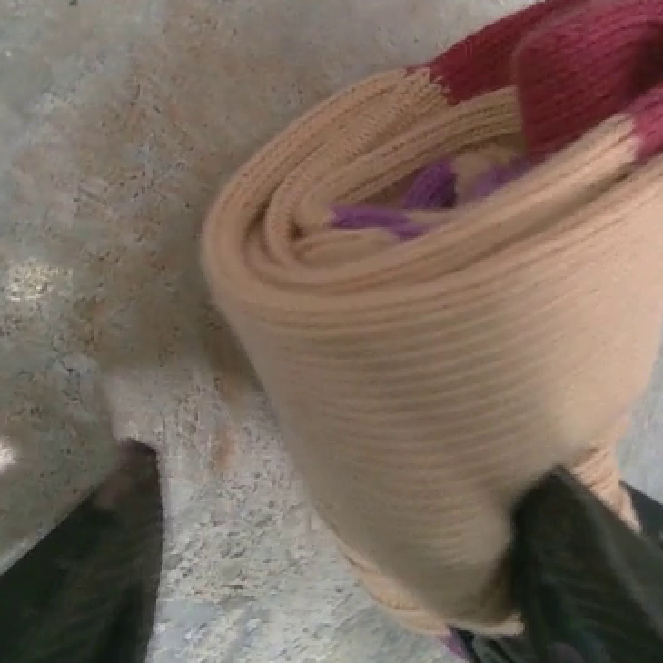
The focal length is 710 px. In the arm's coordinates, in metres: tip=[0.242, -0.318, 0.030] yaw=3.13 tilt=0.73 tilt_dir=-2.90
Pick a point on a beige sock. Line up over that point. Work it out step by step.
Beige sock: at (473, 347)
Where the gripper would land: (334, 486)
Offset right in the picture ≈ 0.000 m
Offset up in the picture ≈ 0.029 m
Picture right, in the arm's axes = (cos(yaw), sin(yaw)) = (cos(3.13), sin(3.13)) = (-1.000, 0.012)
Picture up, in the arm's axes = (-sin(yaw), cos(yaw)) = (-0.012, -1.000)
Move = offset right × picture right + offset up × picture up = 0.000 × (-1.000, 0.012) + 0.029 × (-0.012, -1.000) = (0.000, -0.029) m
Goal = tip + move = (0.242, -0.318) + (0.000, -0.029) = (0.242, -0.347) m
Length of the move = √(0.000² + (-0.029)²) = 0.029 m
Lined up before the move (within 0.02 m)? 0.029 ≥ 0.02, so no
